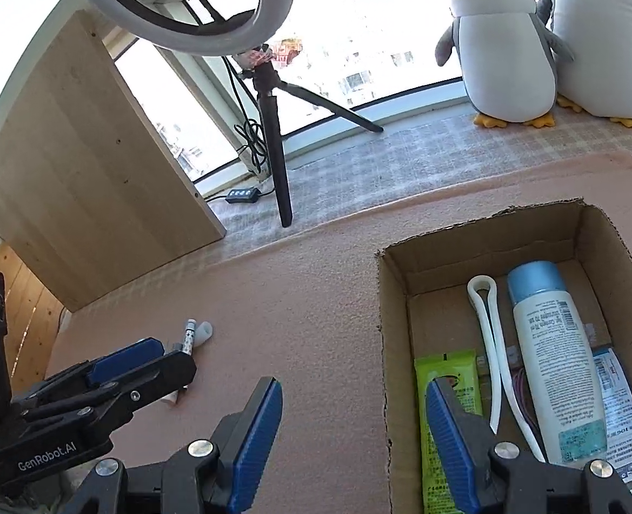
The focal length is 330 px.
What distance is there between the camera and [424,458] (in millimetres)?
174

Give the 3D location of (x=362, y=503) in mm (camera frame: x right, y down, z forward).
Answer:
(29, 174, 189)

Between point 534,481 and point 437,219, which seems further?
point 437,219

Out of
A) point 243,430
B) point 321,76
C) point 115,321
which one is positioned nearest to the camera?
point 243,430

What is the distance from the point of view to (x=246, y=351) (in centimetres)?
32.5

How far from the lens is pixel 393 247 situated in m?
0.234

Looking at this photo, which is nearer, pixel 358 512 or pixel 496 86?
pixel 358 512

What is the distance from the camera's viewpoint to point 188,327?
0.363 m

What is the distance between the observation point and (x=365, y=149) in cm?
44.7

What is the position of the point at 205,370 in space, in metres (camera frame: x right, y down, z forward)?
(-0.124, 0.120, 0.338)

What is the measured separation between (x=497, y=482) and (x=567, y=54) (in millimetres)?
434

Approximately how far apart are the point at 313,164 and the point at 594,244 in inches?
15.03

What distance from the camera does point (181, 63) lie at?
1.194ft

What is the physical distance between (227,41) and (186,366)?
29.9 cm

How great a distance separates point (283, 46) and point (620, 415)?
1.491 ft

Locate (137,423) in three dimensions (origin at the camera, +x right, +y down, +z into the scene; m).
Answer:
(-0.236, 0.201, 0.345)

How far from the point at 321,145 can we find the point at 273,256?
0.692ft

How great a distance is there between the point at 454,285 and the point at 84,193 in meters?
0.542

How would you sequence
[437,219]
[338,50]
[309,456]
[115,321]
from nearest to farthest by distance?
[309,456]
[437,219]
[338,50]
[115,321]

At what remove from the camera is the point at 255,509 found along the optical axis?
0.218 metres

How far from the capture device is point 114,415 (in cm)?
11.8

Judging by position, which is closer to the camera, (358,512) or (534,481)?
(534,481)

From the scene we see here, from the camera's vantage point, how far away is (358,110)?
48.1 centimetres
